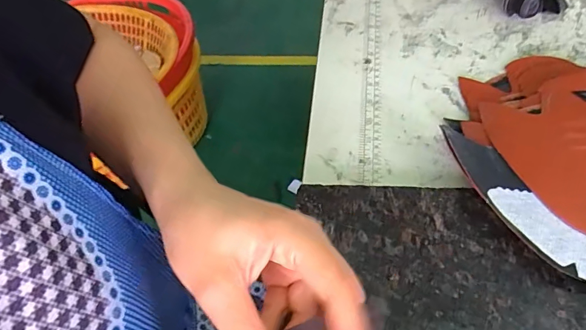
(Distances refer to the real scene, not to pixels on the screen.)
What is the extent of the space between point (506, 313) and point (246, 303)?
197mm

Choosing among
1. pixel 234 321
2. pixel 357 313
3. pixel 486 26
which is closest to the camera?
pixel 357 313

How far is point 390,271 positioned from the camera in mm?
318

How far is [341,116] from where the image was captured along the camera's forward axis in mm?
438

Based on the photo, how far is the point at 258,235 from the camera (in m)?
0.222

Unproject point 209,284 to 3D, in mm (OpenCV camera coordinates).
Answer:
(-41, 61, 224)

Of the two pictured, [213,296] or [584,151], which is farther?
[584,151]

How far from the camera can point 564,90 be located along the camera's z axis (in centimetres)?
37.3

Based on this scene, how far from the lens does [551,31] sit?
0.468 meters

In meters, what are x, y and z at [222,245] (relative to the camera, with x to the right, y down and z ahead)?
(-0.035, 0.042, 0.228)

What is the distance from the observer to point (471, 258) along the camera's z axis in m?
0.314

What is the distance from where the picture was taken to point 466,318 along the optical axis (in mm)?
291

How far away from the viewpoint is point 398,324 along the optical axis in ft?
0.977

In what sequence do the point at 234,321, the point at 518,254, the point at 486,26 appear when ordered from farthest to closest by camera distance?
the point at 486,26 > the point at 518,254 > the point at 234,321

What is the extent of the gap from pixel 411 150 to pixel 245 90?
1301 mm

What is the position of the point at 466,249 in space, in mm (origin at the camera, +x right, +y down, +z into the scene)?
(141, 69, 319)

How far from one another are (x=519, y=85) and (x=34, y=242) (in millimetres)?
439

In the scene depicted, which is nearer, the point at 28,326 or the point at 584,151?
the point at 28,326

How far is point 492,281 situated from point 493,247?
2.8 centimetres

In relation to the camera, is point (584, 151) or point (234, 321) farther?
point (584, 151)

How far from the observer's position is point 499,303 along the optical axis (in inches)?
11.50

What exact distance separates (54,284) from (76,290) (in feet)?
0.036

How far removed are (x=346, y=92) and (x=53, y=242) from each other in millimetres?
322
